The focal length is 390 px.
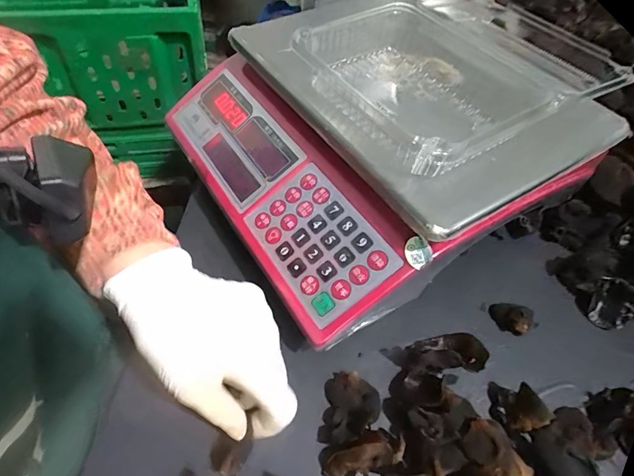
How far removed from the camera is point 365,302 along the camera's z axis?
277mm

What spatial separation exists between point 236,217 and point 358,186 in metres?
0.110

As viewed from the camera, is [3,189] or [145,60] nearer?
[3,189]

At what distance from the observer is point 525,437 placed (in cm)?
29.3

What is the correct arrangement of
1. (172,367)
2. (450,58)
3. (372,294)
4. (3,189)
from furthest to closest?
(450,58) > (372,294) > (172,367) > (3,189)

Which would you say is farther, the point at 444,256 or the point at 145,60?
the point at 145,60

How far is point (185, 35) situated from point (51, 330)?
412mm

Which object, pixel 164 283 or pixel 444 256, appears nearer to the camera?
pixel 164 283

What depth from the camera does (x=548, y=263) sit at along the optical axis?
1.230 feet

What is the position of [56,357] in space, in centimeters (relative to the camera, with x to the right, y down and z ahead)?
(-13.1, 6.0, 18.4)

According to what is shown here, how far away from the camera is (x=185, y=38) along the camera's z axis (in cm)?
46.9

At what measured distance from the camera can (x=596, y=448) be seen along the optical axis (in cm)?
27.8

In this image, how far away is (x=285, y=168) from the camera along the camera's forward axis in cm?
34.0

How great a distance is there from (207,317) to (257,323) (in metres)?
0.033

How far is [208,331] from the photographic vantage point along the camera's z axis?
0.778 feet

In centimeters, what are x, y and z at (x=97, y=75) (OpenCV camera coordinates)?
(-28.3, -20.9, 47.4)

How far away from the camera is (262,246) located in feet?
1.039

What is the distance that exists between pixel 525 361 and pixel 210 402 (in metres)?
0.257

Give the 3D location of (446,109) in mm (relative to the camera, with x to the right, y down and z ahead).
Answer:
(108, -108, 335)

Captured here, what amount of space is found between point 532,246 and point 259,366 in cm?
28.8

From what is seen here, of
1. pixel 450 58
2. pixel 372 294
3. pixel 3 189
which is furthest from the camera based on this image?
pixel 450 58

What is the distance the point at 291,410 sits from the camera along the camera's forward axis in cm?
24.1

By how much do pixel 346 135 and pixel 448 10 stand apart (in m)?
0.190
